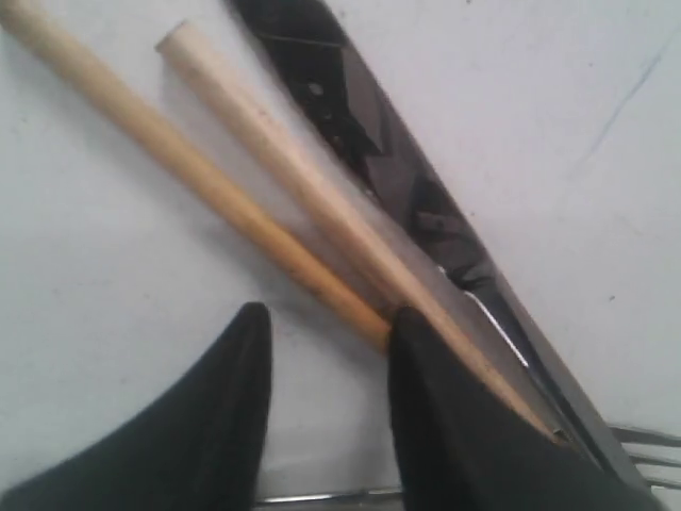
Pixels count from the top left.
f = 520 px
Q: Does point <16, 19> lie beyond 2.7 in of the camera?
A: Yes
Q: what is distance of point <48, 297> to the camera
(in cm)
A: 11.7
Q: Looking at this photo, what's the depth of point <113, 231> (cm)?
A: 11.6
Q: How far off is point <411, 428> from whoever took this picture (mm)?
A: 91
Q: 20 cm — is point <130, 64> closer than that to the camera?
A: Yes
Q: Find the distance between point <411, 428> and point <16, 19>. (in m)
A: 0.104
